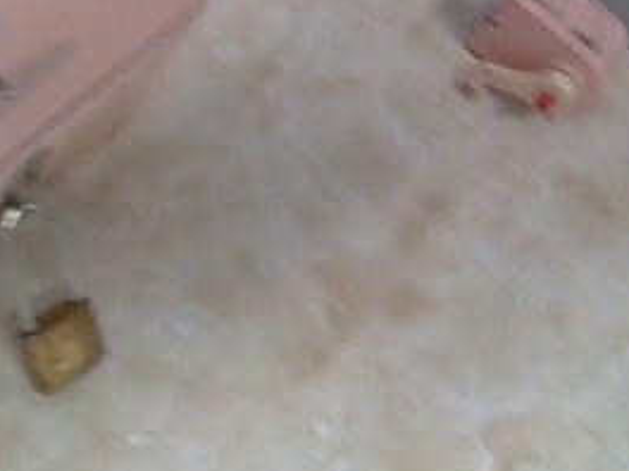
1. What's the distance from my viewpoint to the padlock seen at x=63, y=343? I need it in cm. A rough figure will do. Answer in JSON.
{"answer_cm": 35}
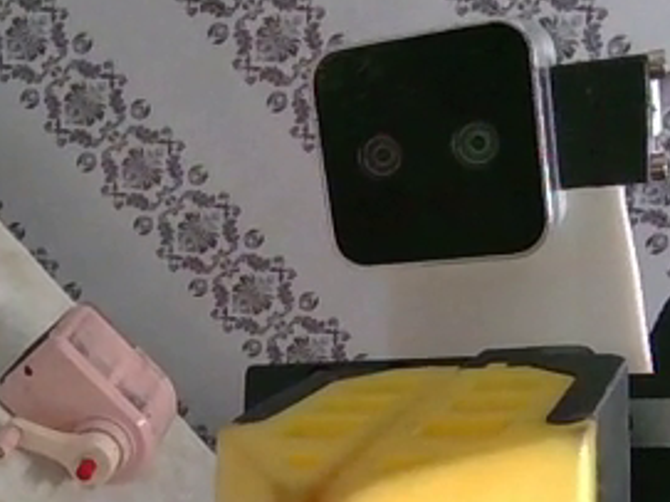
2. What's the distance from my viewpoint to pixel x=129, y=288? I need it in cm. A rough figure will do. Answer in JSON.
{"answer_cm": 71}
